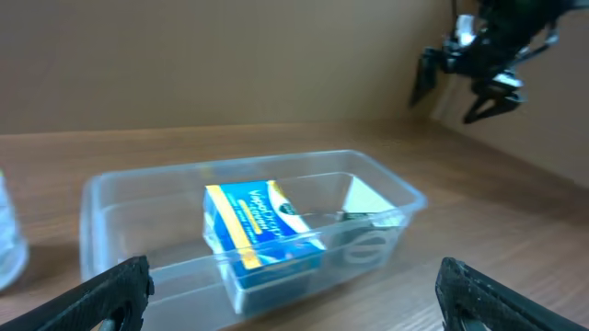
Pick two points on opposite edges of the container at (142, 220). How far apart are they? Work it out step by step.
True size ≈ 29.9 cm
Edge pixels: (80, 258), (405, 227)
Size in the image = √((405 − 80)² + (258 − 227)²) = 326 px
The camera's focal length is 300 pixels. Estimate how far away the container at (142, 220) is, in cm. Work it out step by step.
Depth = focal length × true size / size in the image = 300 × 29.9 / 326 = 27.5 cm
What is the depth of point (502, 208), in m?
0.547
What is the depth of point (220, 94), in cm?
61.6
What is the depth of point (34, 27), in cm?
42.7
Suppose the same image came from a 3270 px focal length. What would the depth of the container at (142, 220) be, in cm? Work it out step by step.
Depth = focal length × true size / size in the image = 3270 × 29.9 / 326 = 299.9 cm
